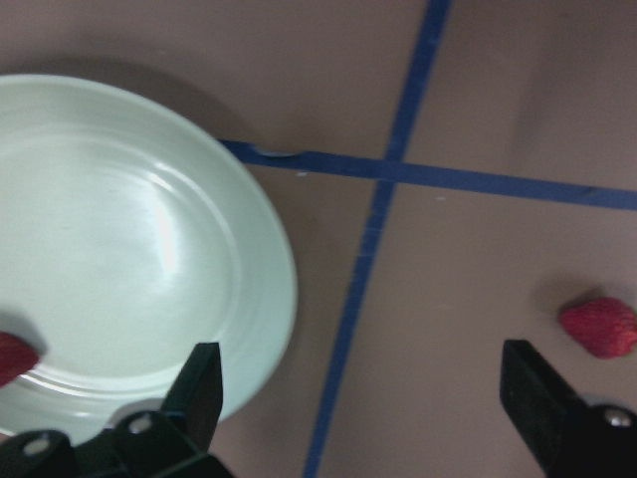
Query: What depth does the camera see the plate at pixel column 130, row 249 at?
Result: 217 millimeters
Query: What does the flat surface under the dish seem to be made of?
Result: It seems to be made of tiles.
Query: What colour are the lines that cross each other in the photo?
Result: The crossing lines are blue.
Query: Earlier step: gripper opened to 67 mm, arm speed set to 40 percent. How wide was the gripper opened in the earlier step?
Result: The gripper was opened to 67 mm.
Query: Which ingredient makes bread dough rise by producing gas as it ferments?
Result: Yeast makes bread dough rise.
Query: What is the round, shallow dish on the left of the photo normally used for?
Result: It is normally used for holding or serving food.
